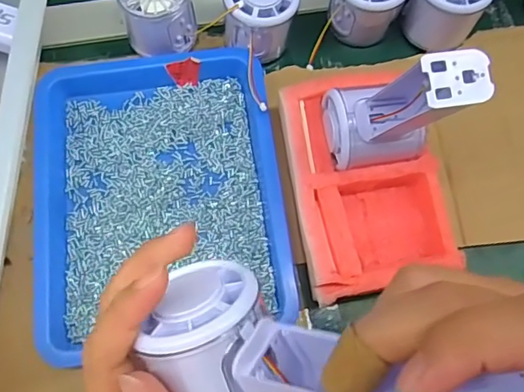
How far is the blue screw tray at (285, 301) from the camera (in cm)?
37.3
